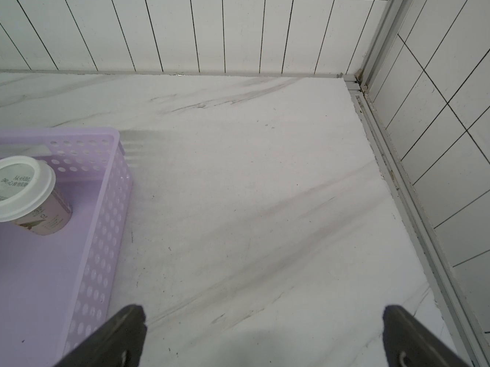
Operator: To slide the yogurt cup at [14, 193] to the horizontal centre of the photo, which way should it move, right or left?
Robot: right
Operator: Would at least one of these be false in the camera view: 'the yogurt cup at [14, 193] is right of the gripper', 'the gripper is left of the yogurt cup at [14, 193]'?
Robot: yes
